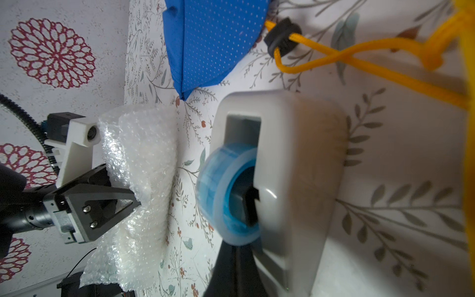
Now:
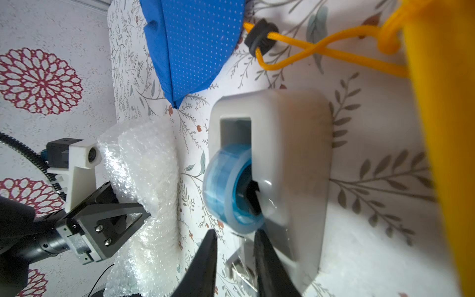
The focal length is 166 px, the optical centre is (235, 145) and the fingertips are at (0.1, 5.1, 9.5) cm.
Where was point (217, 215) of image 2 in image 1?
[208, 217]
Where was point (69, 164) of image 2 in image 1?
[67, 139]
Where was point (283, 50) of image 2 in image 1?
[304, 55]
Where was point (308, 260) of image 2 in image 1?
[299, 284]
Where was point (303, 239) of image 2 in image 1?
[298, 260]
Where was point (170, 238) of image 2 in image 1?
[158, 232]
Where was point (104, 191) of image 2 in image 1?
[98, 172]
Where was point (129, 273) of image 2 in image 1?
[110, 260]
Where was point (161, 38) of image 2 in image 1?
[179, 26]
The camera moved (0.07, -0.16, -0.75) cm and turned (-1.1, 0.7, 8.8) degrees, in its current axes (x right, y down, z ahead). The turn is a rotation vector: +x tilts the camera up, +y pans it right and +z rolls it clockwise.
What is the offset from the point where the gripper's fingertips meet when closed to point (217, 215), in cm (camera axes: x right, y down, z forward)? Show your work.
Same point in image 1: (208, 217)
Lens distortion: small
With the camera's turn undone = (208, 217) rotated by (1.1, -0.7, -8.8) degrees = (217, 217)
Disparity in y = 217 − 215 = 2 px, too small to triangulate
Depth ≈ 8.4 cm
Right of the camera ≈ -0.9 cm
Down from the camera ≈ 3.3 cm
Offset = (right, down, depth) − fingertips = (-0.9, 3.3, 8.4) − (0.1, 5.1, 9.5) = (-1.0, -1.8, -1.1) cm
If I closed now, would that point be between the fingertips? no
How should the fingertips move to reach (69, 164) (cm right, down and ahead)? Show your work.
Same point in image 1: (67, 139)
Lens distortion: small
With the camera's turn undone = (67, 139) rotated by (1.1, -0.7, -8.8) degrees = (64, 162)
Disparity in x = 64 − 69 = -5 px, too small to triangulate
Depth ≈ 20.8 cm
Right of the camera ≈ -20.9 cm
Down from the camera ≈ 2.2 cm
Offset = (right, down, depth) − fingertips = (-20.9, 2.2, 20.8) − (0.1, 5.1, 9.5) = (-21.0, -2.9, 11.3) cm
If I closed now, would that point be between the fingertips? no
